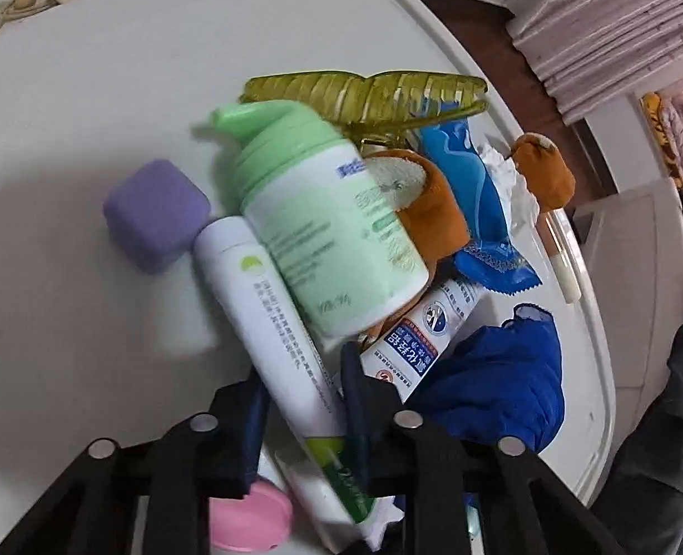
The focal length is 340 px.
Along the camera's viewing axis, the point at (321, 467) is 3.6in out.
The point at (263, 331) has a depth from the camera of 3.7in.
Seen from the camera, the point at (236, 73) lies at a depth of 5.4in.
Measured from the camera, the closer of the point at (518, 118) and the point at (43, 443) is the point at (43, 443).
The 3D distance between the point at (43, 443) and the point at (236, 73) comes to 7.0in.
